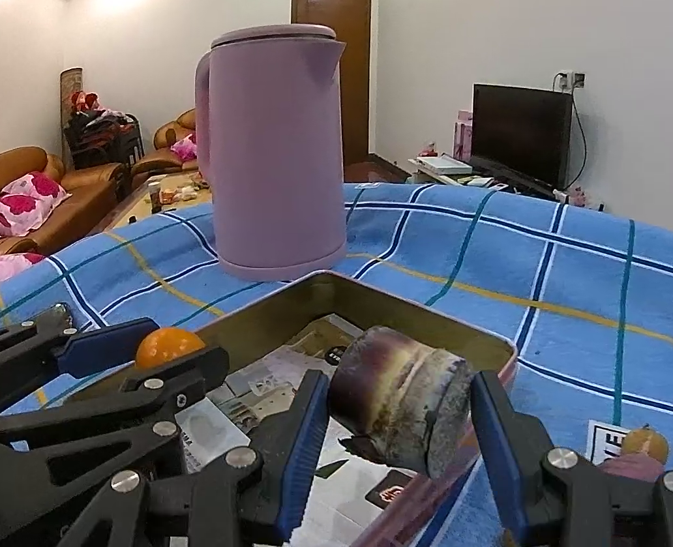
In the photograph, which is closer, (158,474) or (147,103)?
(158,474)

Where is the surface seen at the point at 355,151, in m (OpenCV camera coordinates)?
(0.197, -1.399, 4.462)

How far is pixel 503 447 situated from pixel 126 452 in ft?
0.30

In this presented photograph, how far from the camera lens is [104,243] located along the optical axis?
0.39 m

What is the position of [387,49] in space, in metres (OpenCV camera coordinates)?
(0.450, -2.295, 3.619)

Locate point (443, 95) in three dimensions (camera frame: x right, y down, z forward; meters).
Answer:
(0.758, -1.328, 2.687)

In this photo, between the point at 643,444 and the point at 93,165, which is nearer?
the point at 643,444

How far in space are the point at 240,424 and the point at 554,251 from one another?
0.983 feet

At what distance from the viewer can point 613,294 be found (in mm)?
284

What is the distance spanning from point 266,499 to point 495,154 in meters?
2.21

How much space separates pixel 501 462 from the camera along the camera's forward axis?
7.3 cm

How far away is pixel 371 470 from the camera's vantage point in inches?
7.18

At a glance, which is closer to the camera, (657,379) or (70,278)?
(657,379)

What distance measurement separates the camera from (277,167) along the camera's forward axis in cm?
33.9

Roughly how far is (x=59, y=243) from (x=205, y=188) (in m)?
0.95

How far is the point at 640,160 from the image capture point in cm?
119.5

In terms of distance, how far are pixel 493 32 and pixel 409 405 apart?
2.56m

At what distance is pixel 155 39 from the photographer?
11.232 feet

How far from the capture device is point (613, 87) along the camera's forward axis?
4.092 feet

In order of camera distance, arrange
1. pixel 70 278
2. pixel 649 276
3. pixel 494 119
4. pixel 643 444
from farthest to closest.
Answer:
1. pixel 494 119
2. pixel 70 278
3. pixel 649 276
4. pixel 643 444

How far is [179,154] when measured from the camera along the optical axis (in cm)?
318.5

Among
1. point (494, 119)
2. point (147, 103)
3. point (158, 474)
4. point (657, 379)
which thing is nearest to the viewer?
point (158, 474)

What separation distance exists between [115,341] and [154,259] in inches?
9.96
